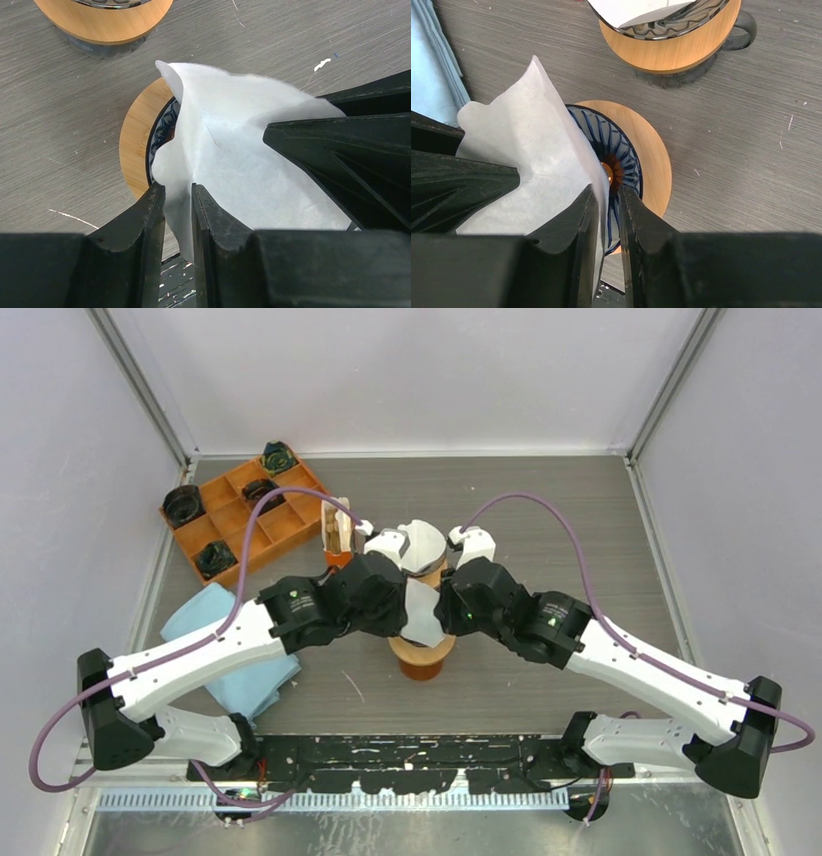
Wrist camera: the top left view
Q: Can you confirm the jaws are lined up with the filter seen at 236,147 to within 0.02 m?
A: No
Q: Can you confirm the jaws are lined up with the wooden collar seen at 135,138 to within 0.02 m?
A: No
Q: How much more must the gripper move forward for its fingers to be level with the filter seen at 236,147, in metres? Answer in a sentence.
A: The fingertips would draw even with the filter seen at 236,147 after a forward move of 0.022 m.
